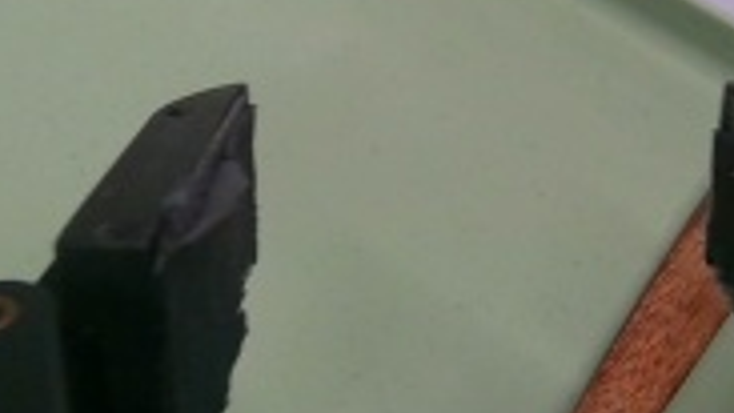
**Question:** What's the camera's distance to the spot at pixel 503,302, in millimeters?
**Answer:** 172

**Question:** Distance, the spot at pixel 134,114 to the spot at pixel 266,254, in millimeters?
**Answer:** 45

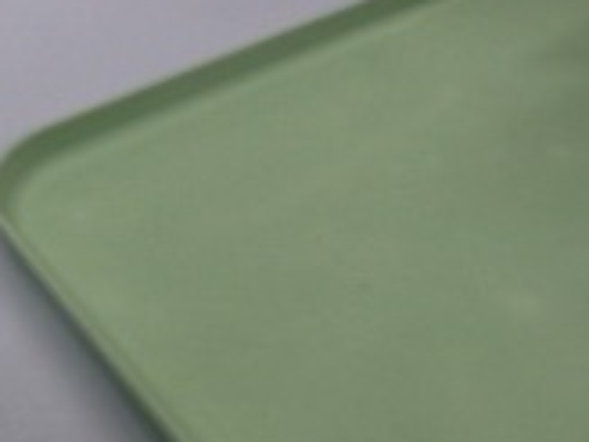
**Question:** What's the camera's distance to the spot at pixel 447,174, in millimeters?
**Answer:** 266

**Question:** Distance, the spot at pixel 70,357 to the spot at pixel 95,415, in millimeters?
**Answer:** 21

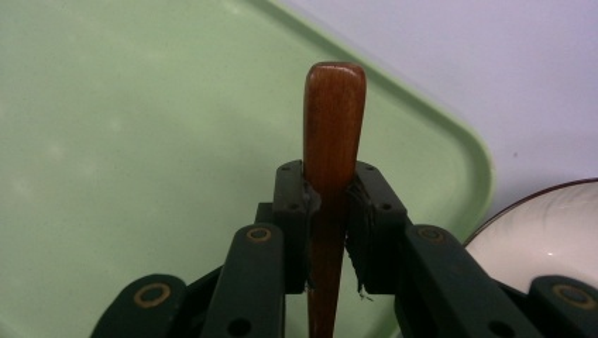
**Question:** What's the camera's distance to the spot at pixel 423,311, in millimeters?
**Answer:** 62

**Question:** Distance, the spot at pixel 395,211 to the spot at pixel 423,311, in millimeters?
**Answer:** 22

